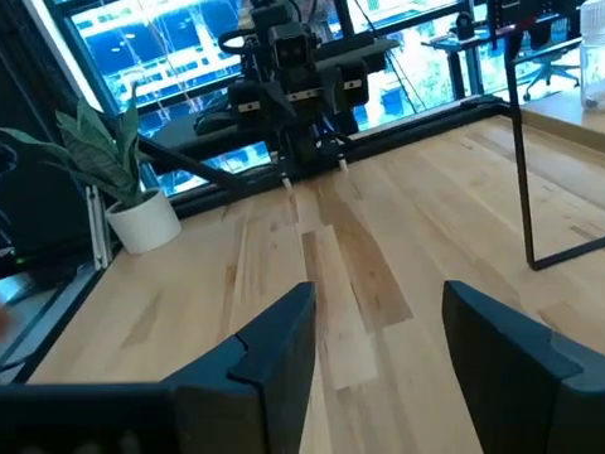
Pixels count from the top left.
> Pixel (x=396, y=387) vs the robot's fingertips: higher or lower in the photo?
lower
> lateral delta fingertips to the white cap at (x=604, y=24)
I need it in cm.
right by 12.8
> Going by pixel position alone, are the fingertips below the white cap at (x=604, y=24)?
yes
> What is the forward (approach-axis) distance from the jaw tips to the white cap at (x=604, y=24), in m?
0.149
